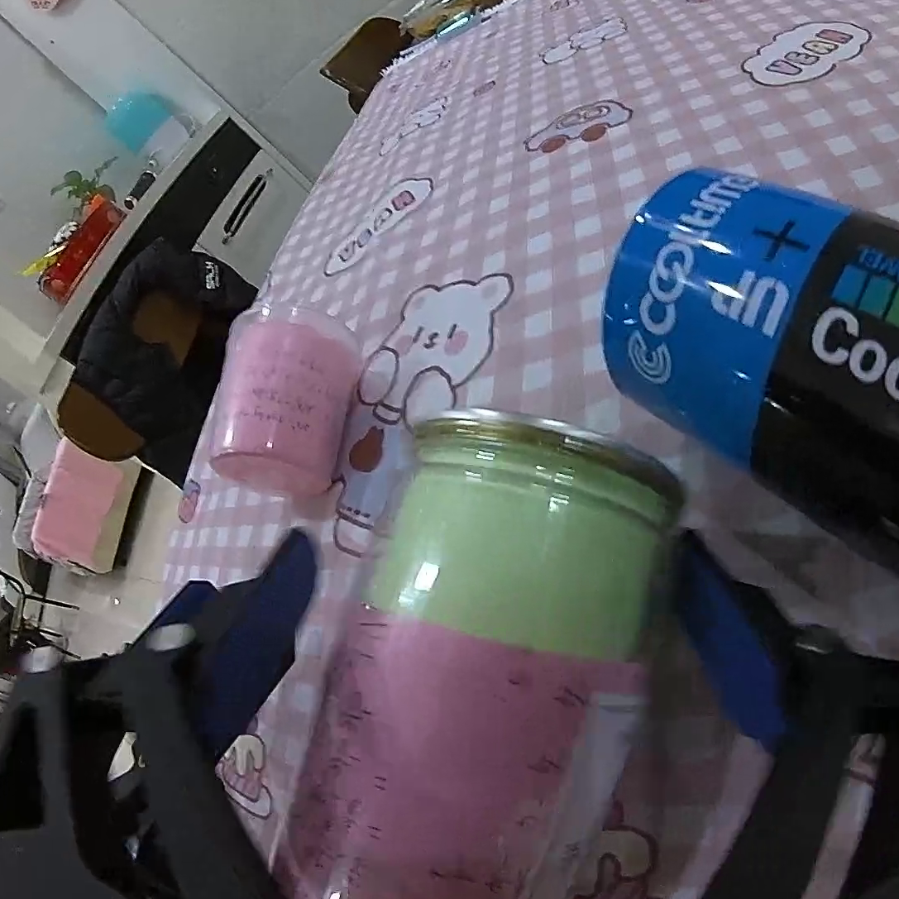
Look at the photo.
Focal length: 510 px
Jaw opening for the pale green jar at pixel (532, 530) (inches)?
2.1 in.
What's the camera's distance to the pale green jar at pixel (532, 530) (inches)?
3.3 in.
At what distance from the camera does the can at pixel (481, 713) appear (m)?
0.072 m.
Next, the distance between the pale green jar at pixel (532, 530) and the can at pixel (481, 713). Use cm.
3.2 cm.
